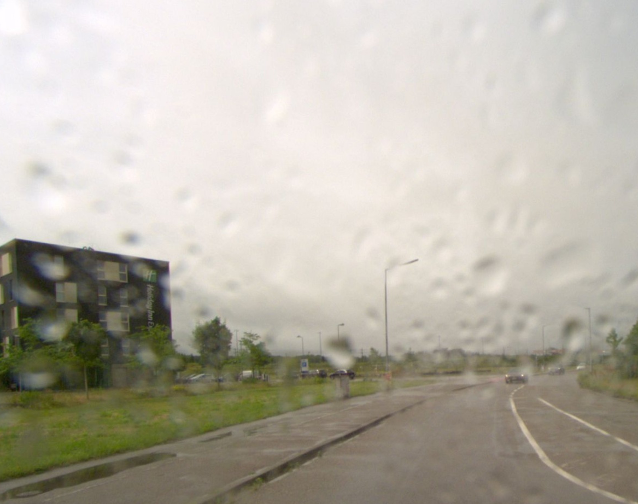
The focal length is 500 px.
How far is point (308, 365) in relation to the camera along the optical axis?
6496 cm

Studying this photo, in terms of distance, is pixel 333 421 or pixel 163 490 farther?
pixel 333 421

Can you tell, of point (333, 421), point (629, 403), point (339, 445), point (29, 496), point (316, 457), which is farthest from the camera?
point (629, 403)

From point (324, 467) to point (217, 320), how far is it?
3514 cm

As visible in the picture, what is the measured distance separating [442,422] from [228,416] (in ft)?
25.5

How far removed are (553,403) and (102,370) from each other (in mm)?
64324

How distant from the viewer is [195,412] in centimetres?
2038

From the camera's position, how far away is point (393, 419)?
15.3 meters

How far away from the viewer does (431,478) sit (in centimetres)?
678

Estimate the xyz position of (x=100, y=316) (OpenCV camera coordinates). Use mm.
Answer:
(-24415, 8269, 66852)

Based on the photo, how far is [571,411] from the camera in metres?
15.9

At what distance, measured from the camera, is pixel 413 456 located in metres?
8.67

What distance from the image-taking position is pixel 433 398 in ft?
78.3

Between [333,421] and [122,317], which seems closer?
[333,421]

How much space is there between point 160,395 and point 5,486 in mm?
27339

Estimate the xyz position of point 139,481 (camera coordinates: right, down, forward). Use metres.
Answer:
(-2.66, 3.47, 7.90)

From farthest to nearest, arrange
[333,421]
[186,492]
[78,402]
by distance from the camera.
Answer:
1. [78,402]
2. [333,421]
3. [186,492]

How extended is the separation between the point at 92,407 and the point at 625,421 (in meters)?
25.5

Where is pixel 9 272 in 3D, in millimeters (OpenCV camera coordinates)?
(-32113, 3343, 65807)

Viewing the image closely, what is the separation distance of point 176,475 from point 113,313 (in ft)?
209

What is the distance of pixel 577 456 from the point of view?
7.86 m

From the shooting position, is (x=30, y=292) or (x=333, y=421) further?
(x=30, y=292)

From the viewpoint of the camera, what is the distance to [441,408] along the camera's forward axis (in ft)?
60.3
